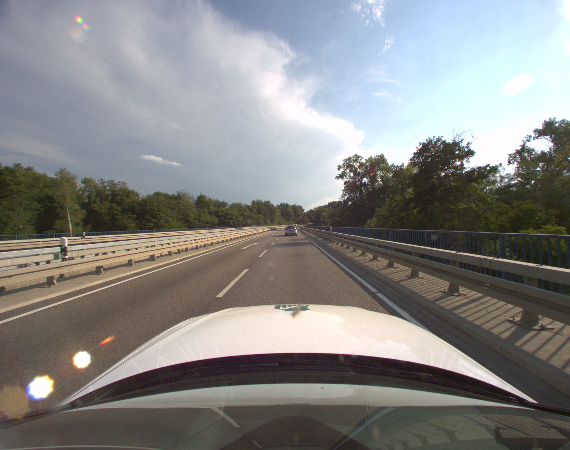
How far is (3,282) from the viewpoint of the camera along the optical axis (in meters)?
4.35

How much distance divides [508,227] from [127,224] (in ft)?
296

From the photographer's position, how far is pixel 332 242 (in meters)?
16.1

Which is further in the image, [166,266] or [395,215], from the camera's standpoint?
[395,215]

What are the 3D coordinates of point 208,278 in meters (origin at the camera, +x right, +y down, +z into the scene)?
(-2.35, 1.58, 6.24)

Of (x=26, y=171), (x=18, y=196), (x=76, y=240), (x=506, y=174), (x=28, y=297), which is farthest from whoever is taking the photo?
(x=26, y=171)

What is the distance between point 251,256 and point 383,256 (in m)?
6.15

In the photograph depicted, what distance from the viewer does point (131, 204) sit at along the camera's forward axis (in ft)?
240

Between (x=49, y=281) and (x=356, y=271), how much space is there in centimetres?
842

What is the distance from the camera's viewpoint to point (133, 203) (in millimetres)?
73570

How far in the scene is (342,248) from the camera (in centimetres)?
1226

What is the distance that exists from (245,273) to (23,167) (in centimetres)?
7604

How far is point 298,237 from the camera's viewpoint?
77.9ft

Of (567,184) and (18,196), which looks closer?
(567,184)

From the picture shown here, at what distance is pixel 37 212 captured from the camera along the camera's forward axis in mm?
59308

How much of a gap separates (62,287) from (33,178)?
73.1 m

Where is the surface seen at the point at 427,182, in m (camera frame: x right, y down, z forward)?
(16.31, -4.84, 25.08)

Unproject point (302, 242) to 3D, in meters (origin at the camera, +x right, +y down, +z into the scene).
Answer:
(1.17, 1.54, 17.88)

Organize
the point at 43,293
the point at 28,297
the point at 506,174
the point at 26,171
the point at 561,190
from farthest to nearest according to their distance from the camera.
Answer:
the point at 26,171
the point at 506,174
the point at 561,190
the point at 43,293
the point at 28,297

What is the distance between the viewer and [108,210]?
2949 inches

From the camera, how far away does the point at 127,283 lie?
587 centimetres

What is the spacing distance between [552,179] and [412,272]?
4870 centimetres

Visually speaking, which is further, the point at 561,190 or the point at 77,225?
the point at 77,225
